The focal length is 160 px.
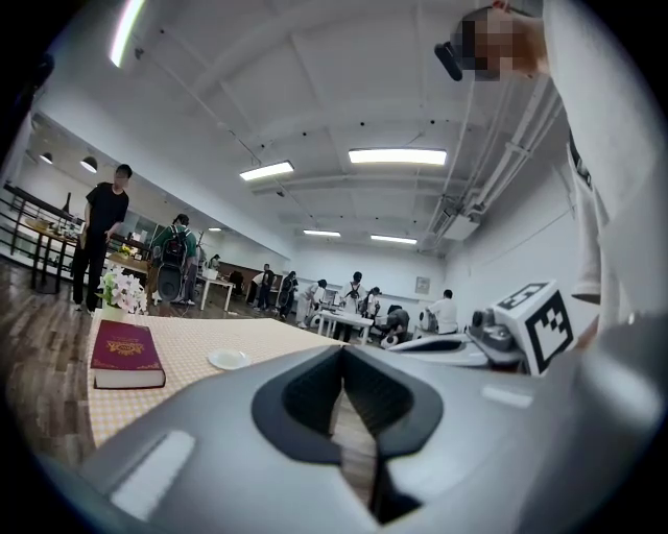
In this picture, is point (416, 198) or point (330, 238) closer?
point (416, 198)

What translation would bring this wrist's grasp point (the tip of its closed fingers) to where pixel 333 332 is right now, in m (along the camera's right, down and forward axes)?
(-0.081, 1.399, 3.221)

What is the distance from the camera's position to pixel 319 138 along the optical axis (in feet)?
7.286

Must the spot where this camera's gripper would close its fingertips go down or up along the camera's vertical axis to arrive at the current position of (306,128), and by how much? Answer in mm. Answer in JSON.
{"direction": "up", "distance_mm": 2328}

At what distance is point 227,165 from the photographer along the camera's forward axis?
2.812m

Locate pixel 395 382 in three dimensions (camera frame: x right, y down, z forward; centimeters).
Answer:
(2.6, 5.3, 6.0)

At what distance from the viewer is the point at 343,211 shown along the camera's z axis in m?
4.003

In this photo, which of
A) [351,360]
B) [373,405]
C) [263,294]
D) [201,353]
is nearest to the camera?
[373,405]

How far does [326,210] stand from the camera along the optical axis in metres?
4.094

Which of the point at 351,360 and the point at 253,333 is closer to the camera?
the point at 351,360

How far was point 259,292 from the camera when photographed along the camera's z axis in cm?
427.8

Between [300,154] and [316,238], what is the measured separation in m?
2.955

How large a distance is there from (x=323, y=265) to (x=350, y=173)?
9.843ft

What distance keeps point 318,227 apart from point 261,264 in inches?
87.42

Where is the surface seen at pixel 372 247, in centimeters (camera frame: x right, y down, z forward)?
(116.2, -63.4, 506.5)

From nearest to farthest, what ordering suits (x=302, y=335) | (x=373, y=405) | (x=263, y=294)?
(x=373, y=405) → (x=302, y=335) → (x=263, y=294)

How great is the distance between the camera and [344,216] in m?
4.215

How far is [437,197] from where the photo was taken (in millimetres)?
2760

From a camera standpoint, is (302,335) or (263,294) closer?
(302,335)

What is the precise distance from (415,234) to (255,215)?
4587 mm

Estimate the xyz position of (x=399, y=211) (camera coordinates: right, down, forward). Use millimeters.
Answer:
(1509, -1351, 3533)

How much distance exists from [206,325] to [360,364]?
0.915m

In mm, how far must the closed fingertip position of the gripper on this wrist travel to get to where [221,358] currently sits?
589

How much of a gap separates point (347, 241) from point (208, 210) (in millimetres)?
3963

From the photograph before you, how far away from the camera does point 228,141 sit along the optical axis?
2235 mm

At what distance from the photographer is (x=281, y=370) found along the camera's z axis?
2.58 inches

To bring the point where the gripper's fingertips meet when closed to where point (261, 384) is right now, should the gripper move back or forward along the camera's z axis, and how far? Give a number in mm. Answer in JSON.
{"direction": "back", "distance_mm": 56}
